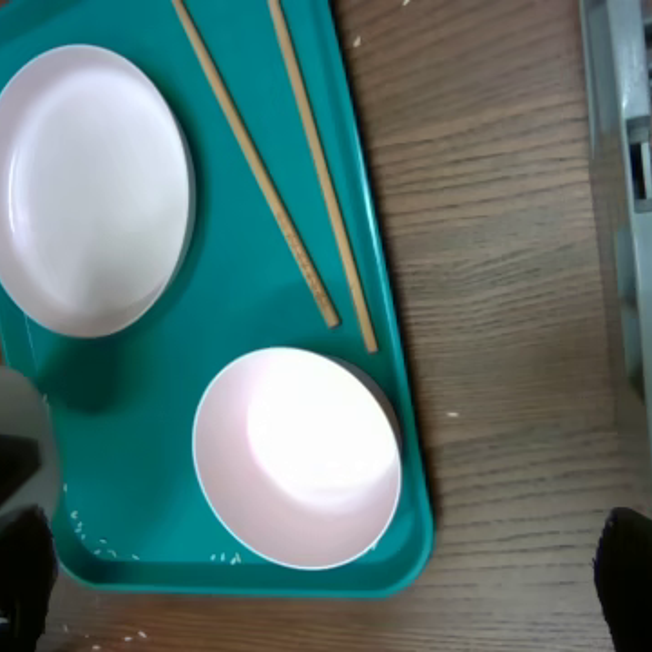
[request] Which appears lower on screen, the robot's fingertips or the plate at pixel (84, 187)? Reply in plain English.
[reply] In the picture, the robot's fingertips appear lower than the plate at pixel (84, 187).
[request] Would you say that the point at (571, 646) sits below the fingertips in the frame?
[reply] Yes.
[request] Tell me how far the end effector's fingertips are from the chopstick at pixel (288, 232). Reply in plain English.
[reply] 10.2 inches away.
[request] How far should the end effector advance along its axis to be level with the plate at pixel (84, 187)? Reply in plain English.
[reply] 12.8 inches along the approach axis.
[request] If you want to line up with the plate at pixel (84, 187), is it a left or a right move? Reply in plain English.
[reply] Going by the photo, left.
